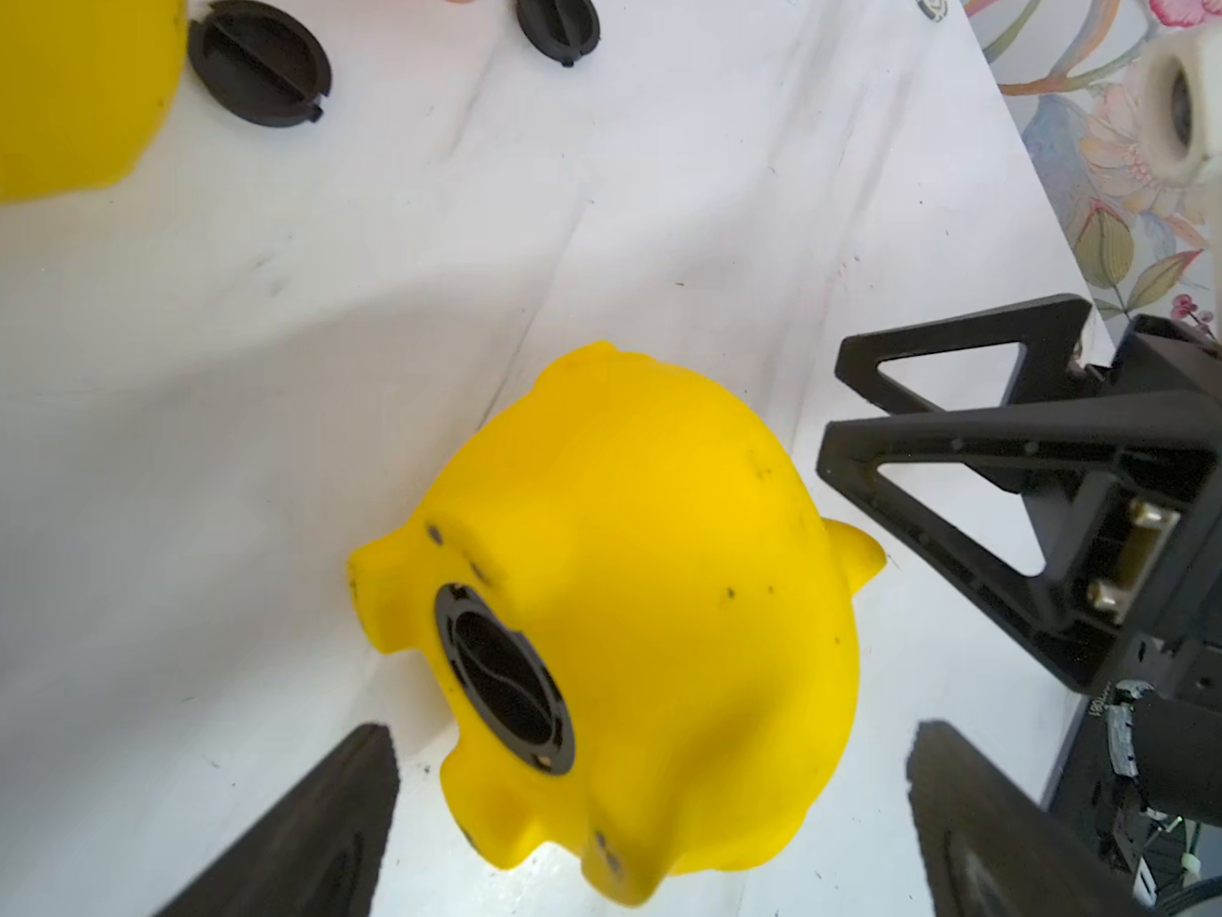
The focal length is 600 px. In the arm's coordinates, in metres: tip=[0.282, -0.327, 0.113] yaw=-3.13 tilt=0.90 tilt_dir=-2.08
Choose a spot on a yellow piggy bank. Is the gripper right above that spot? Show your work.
Yellow piggy bank: at (619, 579)
Spot straight below the gripper: (606, 739)
Error right in the picture ≈ -0.002 m
Error up in the picture ≈ 0.026 m
Picture right, in the arm's axes = (cos(yaw), sin(yaw)) = (cos(-3.13), sin(-3.13)) = (-1.000, -0.012)
Picture up, in the arm's axes = (-sin(yaw), cos(yaw)) = (0.012, -1.000)
Move = error right × picture right + error up × picture up = -0.002 × (-1.000, -0.012) + 0.026 × (0.012, -1.000) = (0.002, -0.026) m
Target = tip + move = (0.282, -0.327) + (0.002, -0.026) = (0.284, -0.353) m
Distance to move = √(0.002² + (-0.026)²) = 0.026 m
Lined up (within 0.02 m)? 0.026 ≥ 0.02, so no
